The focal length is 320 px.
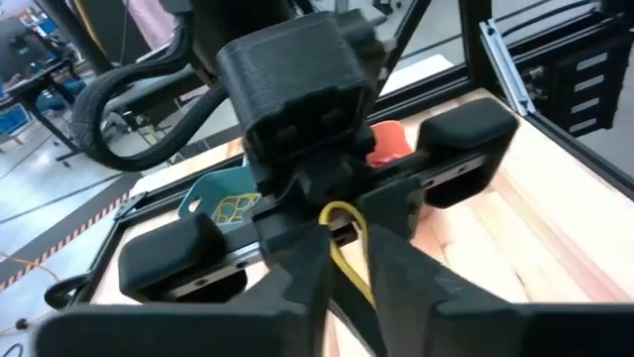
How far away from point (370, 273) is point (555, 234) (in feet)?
1.03

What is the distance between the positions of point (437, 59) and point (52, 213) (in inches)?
145.73

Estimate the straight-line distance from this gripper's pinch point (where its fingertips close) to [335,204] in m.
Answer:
0.04

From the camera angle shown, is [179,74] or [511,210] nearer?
[511,210]

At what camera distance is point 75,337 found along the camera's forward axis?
0.04 m

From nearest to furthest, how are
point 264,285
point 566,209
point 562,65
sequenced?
point 264,285 < point 566,209 < point 562,65

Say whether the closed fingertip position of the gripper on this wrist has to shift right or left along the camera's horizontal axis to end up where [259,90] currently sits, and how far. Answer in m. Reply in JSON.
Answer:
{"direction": "left", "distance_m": 0.031}

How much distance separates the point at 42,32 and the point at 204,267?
187.48 inches

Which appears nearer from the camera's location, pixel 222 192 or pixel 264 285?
pixel 264 285

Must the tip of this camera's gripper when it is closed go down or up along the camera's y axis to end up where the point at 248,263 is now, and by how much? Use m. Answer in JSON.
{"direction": "down", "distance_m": 0.019}

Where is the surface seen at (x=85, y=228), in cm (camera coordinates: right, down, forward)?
(-189.8, 38.1, 257.6)

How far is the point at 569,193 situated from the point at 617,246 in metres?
0.07

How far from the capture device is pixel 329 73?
0.11 meters

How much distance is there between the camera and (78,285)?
522mm

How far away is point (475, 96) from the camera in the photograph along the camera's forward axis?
53.6 cm

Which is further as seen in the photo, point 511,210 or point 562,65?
point 562,65

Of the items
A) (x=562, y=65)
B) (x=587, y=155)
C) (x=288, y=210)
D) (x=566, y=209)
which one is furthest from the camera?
(x=562, y=65)

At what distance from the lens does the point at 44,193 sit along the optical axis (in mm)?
3511

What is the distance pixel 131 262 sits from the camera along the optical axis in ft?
0.43

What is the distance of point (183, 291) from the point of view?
0.14 m

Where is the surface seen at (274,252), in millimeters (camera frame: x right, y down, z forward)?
(-18, 29, 132)

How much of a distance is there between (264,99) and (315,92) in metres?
0.02

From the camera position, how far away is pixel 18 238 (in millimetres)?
2911

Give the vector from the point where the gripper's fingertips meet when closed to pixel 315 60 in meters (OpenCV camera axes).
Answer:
(-0.012, -0.060, 0.000)

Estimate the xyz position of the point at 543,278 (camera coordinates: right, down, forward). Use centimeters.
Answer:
(20.6, 8.9, 29.3)

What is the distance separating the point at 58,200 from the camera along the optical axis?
10.584ft

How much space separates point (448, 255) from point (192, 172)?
55.5 cm
